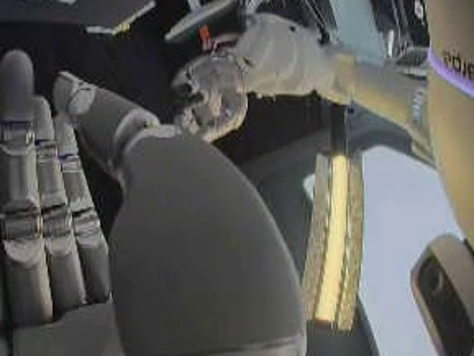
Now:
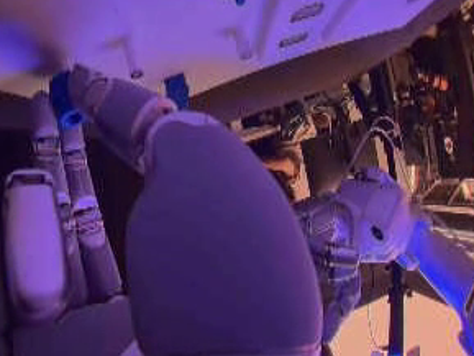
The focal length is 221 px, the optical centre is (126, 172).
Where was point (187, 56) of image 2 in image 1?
out of view
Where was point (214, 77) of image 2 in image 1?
out of view
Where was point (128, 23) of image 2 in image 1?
out of view
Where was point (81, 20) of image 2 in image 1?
out of view
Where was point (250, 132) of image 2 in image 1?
[208, 7]
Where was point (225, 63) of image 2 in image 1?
out of view
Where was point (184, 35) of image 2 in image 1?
out of view
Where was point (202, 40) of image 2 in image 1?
out of view
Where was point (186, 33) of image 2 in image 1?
out of view
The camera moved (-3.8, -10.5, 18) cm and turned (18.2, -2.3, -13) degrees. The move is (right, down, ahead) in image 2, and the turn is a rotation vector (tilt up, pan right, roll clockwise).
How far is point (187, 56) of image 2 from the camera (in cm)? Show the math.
Match in image 1: out of view, so can't triangulate
Estimated depth: about 14.9 cm
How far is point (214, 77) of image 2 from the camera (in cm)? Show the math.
Match in image 1: out of view, so can't triangulate
Estimated depth: about 20.0 cm
